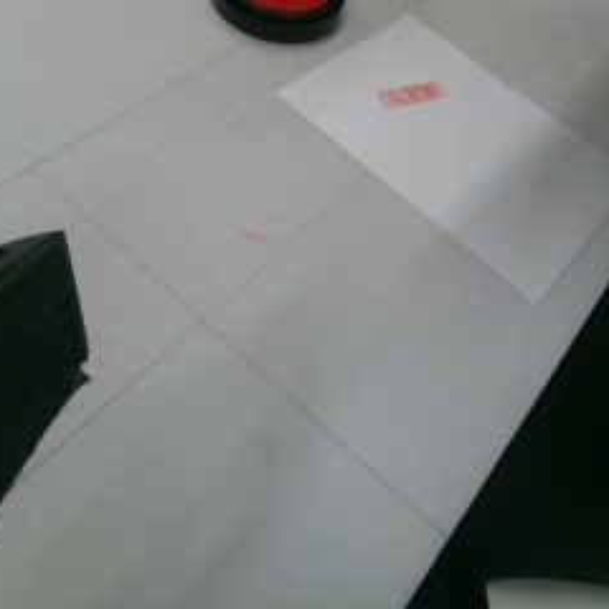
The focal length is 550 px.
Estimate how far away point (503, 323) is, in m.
0.22
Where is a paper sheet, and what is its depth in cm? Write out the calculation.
Location: (493, 171)
Opposite edges: (350, 51), (584, 241)
Span in the image = sqrt((584 - 350)**2 + (241 - 51)**2) = 301 px
Physical span ~ 14.7 cm
Distance = focal length * physical span / span in the image = 550 * 14.7 / 301 = 26.9 cm
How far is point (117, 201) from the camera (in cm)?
21.0
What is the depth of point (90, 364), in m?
0.18
